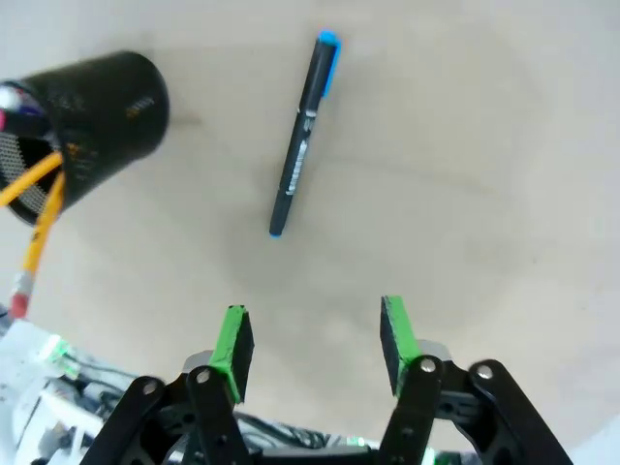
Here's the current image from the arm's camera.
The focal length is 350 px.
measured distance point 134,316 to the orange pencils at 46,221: 9.2 inches
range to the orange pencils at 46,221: 4.8 inches
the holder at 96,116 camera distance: 5.7 inches
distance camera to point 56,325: 15.3 inches
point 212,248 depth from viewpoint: 10.1 inches
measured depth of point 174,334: 12.8 inches
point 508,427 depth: 2.8 inches
